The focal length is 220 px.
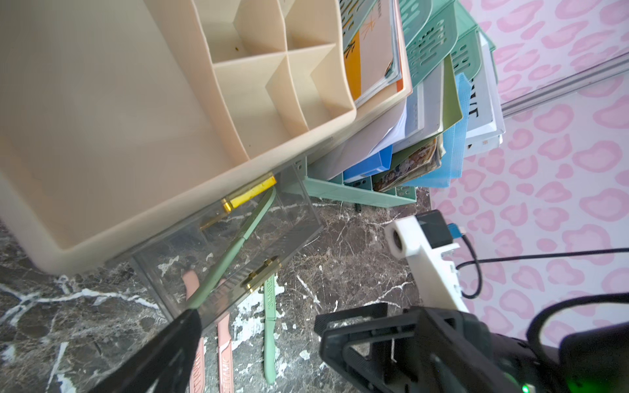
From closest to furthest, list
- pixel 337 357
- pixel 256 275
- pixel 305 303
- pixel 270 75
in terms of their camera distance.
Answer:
pixel 337 357 → pixel 270 75 → pixel 256 275 → pixel 305 303

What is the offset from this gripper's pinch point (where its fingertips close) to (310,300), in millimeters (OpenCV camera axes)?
(6, 139, 330)

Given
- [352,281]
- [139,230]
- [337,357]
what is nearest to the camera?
[139,230]

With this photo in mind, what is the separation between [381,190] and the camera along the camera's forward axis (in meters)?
0.459

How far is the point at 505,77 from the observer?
0.569 m

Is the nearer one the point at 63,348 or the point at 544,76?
the point at 63,348

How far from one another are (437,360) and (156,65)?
0.638 feet

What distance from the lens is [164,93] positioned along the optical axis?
130 millimetres

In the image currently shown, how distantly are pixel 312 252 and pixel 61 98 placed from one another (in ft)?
1.295

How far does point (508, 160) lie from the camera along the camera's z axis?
0.674 m

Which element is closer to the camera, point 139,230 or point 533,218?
point 139,230

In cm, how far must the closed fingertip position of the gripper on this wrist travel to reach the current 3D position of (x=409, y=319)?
7.8

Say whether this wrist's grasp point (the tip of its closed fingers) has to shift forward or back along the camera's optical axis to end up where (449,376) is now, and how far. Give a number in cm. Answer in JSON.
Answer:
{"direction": "back", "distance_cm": 1.7}

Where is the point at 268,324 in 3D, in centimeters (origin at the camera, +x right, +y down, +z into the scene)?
(-6.4, 20.0, 36.7)

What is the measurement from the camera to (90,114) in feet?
0.361

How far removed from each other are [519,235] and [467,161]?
258mm

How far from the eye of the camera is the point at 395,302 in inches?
22.19

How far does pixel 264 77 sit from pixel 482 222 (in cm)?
83.6

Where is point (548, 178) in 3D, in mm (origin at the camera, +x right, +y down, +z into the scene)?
(662, -44, 602)

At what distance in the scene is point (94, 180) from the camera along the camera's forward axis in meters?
0.106

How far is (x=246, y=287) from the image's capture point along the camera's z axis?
8.96 inches

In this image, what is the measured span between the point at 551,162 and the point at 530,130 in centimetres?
10.2

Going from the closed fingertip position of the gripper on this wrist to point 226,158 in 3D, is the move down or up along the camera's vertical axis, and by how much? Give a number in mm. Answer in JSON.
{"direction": "up", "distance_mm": 73}

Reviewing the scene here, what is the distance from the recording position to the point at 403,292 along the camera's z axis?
1.928 feet

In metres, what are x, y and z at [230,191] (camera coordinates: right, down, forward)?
(-0.045, -0.002, 0.128)

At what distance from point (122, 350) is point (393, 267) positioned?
0.555 metres
